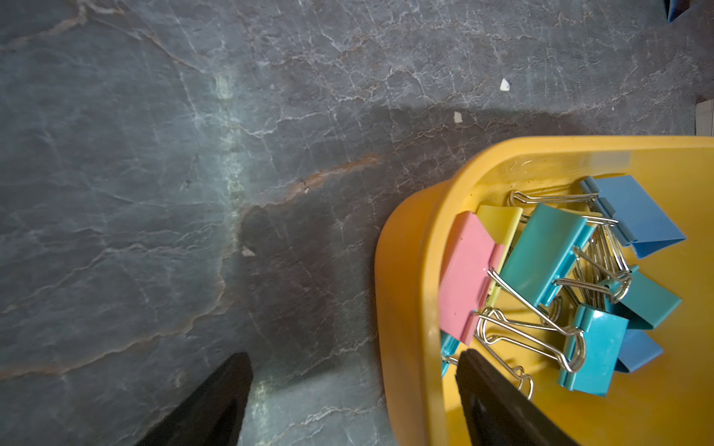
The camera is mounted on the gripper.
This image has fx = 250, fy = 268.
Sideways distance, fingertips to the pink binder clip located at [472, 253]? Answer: Roughly 57 mm right.
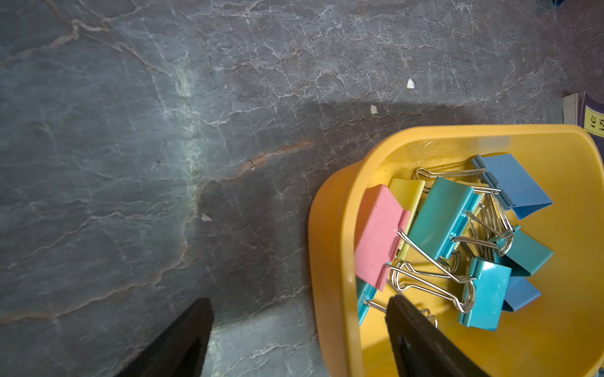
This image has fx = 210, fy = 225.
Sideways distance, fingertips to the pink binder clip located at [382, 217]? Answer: Roughly 50 mm right.
